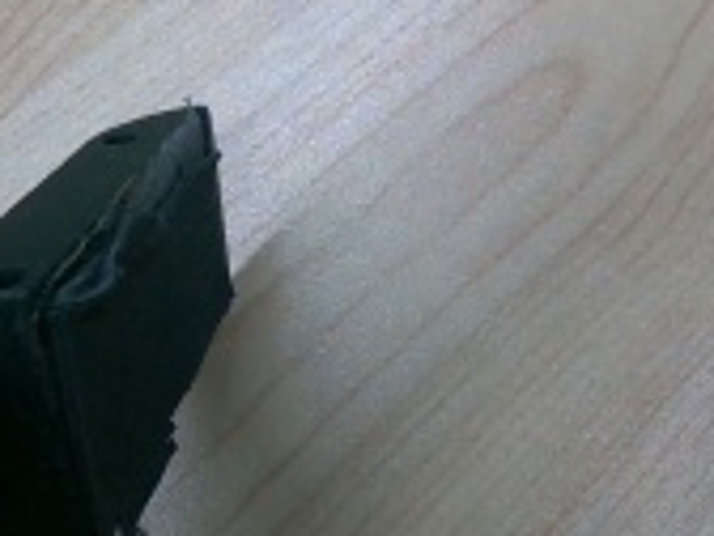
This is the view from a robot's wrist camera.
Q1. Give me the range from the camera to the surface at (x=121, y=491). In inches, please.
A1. That's 2.9 inches.

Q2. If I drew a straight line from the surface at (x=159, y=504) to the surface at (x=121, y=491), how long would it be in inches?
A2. I'd say 1.1 inches.

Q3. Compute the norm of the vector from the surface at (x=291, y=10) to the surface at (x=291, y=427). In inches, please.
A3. That's roughly 2.1 inches.

